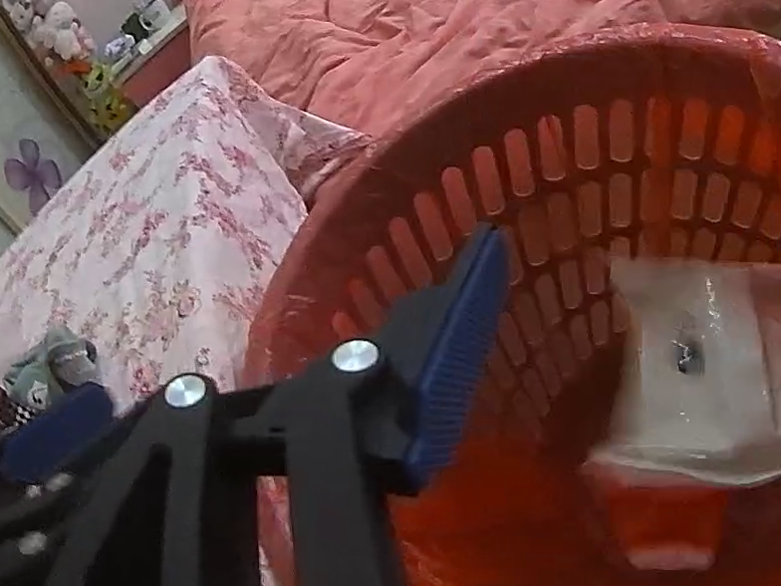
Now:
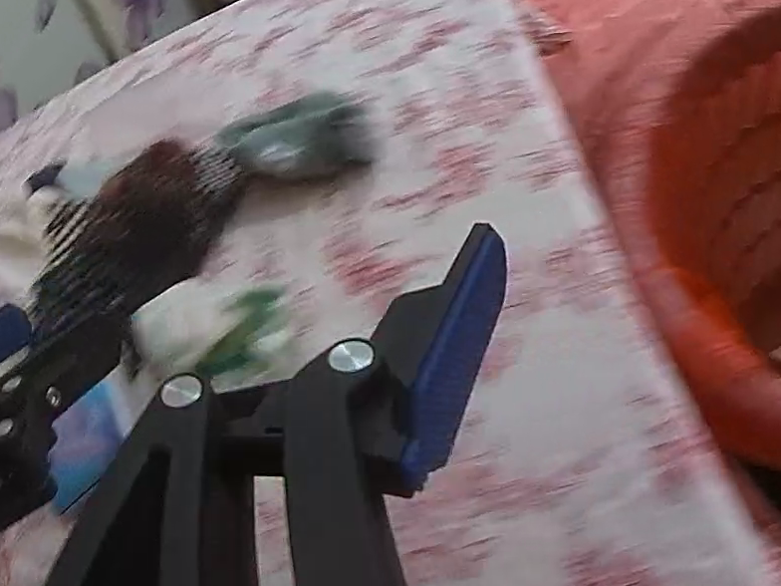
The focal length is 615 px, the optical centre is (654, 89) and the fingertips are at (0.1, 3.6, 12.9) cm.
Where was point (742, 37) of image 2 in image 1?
[384, 172]
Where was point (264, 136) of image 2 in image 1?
[28, 375]
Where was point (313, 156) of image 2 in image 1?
[55, 393]
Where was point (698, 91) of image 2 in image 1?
[341, 254]
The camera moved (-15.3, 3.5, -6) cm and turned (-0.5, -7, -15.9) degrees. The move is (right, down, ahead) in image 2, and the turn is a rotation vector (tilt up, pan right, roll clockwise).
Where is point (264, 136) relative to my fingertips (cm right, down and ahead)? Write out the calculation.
In image 1: (28, 375)
Lens distortion: too large to triangulate
Depth by eye: about 27.6 cm
Right of the camera: about -20.6 cm
Down from the camera: about 2.5 cm
Offset = (right, down, depth) - fingertips = (-20.6, 2.5, 27.6) - (0.1, 3.6, 12.9) = (-20.7, -1.1, 14.7) cm
Between the fingers? no
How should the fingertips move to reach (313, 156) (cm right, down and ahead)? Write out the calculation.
In image 1: (55, 393)
Lens distortion: too large to triangulate
Depth by eye: about 26.8 cm
Right of the camera: about -16.8 cm
Down from the camera: about 3.3 cm
Offset = (right, down, depth) - fingertips = (-16.8, 3.3, 26.8) - (0.1, 3.6, 12.9) = (-16.9, -0.3, 13.9) cm
Between the fingers? no
